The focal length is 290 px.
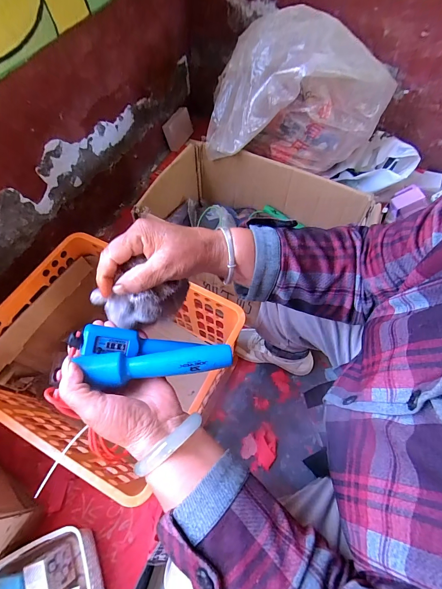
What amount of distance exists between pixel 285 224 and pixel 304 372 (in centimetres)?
57.3

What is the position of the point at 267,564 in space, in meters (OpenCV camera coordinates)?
(0.035, 0.207, 0.213)

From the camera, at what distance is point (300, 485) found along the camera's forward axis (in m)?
0.684

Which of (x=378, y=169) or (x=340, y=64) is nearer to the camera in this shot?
(x=340, y=64)

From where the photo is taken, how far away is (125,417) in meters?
0.248

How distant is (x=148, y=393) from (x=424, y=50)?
121.4 cm

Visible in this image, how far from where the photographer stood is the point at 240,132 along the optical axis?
0.771 meters

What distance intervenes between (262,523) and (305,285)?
231 millimetres

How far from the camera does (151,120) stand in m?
1.173

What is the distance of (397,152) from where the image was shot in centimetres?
94.0

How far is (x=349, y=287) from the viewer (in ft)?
1.117

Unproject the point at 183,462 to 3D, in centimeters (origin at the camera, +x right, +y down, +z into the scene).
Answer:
(-3.3, 14.8, 24.8)

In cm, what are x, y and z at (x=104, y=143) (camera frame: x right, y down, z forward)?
(-38.6, -49.8, 99.0)

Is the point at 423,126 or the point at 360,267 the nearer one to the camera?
the point at 360,267

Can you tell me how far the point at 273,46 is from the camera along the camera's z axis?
74.4 centimetres

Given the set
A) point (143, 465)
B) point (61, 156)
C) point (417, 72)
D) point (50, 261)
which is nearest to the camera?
point (143, 465)

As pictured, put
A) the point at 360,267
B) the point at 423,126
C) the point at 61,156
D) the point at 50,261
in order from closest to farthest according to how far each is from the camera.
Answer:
the point at 360,267
the point at 50,261
the point at 61,156
the point at 423,126

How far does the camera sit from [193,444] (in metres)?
0.264

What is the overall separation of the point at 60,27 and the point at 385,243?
36.76 inches

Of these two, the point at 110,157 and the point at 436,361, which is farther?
the point at 110,157

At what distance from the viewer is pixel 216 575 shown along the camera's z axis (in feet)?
0.689

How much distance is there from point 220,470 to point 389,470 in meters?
0.138

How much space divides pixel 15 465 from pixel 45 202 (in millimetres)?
706
